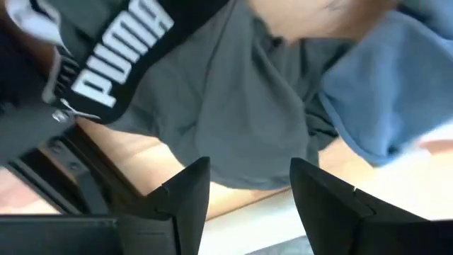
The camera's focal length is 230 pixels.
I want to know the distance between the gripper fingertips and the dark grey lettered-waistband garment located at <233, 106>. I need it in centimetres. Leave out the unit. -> 5.6
